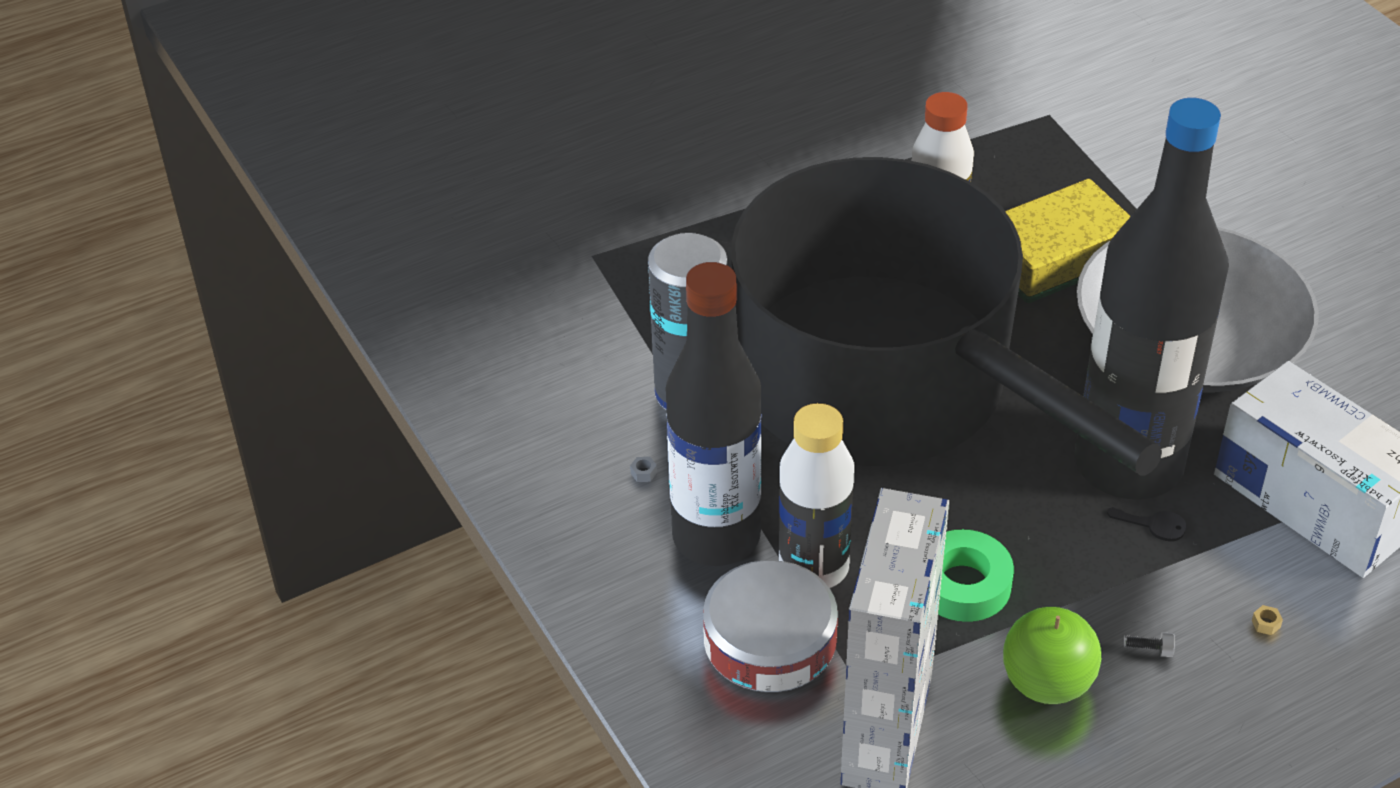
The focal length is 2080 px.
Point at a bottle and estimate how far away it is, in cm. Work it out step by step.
Pixel: (714, 428)
Edge pixels: (667, 414), (760, 414)
Size in pixels = 760 - 667 = 93 px
Physical size ≈ 5.8 cm
Distance from the camera = focal length · physical size / size in pixels = 2080 · 5.8 / 93 = 129.7 cm
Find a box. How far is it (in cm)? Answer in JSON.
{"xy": [892, 639], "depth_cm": 114.6}
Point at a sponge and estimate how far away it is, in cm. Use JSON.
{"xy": [1063, 236], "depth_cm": 155.0}
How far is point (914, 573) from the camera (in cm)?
115.3
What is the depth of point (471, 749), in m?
2.283
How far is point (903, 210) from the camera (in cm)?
152.2
